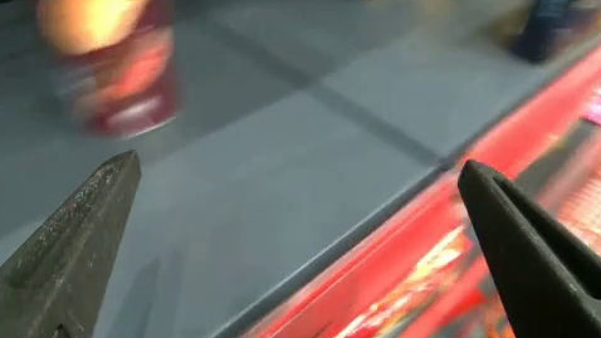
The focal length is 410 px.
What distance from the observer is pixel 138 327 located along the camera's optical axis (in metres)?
0.183

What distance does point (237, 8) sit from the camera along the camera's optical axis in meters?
0.426

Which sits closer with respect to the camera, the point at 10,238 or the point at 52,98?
the point at 10,238

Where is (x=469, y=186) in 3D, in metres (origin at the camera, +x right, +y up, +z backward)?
(0.048, -0.005, -0.123)

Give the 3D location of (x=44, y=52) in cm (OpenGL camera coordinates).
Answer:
(-22.9, 10.5, -35.4)

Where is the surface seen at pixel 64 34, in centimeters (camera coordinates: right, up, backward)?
(-13.8, 7.9, -23.3)

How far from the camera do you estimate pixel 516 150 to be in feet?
1.075

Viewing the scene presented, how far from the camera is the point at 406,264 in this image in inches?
9.98

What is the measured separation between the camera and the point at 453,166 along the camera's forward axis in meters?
0.278

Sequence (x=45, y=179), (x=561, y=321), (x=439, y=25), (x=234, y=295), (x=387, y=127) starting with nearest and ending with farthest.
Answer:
(x=561, y=321), (x=234, y=295), (x=45, y=179), (x=387, y=127), (x=439, y=25)

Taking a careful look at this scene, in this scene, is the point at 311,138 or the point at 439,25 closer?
the point at 311,138

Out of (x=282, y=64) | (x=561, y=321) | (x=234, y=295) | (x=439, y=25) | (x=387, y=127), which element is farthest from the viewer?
(x=439, y=25)

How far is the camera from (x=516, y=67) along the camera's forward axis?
36.2cm

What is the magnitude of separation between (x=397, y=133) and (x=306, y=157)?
69 mm

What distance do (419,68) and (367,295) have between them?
207mm

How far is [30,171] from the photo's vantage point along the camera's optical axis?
0.824 ft

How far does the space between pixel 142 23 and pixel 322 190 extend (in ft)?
0.481

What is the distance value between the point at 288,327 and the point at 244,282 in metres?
0.031

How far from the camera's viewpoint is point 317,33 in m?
0.393

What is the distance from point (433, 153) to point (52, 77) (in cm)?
30.5

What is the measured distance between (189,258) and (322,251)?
0.234 feet

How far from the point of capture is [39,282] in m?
0.074

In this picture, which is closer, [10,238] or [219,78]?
[10,238]
